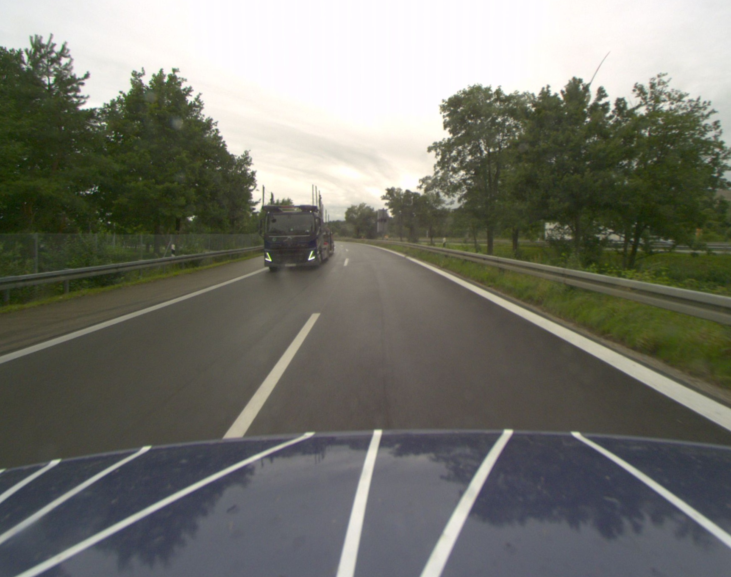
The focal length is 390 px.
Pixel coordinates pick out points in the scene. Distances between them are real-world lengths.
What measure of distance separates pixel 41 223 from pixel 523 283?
60.1 feet

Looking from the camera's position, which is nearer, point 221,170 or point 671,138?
point 671,138

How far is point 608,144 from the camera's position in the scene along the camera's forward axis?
14353mm

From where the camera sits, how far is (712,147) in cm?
1517

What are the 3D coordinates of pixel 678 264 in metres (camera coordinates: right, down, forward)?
(26.61, -2.03, 31.83)

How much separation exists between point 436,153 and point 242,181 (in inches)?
728

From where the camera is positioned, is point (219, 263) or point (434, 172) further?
point (434, 172)

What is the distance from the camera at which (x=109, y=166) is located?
54.9 ft

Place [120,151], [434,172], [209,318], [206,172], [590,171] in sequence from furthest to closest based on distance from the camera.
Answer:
[434,172]
[206,172]
[120,151]
[590,171]
[209,318]

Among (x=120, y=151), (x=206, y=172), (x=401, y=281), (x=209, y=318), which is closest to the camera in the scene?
(x=209, y=318)

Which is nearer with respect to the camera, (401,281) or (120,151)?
(401,281)

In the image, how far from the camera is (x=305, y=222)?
18.4 meters

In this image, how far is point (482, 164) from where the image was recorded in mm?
25241

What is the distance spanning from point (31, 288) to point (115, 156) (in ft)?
66.6

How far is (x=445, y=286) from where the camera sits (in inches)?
469

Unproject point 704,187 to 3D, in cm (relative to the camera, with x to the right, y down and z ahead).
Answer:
(1392, -412, 1491)

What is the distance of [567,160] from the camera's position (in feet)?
45.0

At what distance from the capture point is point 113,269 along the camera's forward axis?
1379cm

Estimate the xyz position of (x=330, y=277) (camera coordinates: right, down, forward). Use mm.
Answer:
(-1315, -466, 14955)

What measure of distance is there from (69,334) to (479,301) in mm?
8532

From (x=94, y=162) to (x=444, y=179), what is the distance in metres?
22.4

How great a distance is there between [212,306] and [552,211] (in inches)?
479

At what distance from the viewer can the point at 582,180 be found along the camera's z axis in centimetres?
1382
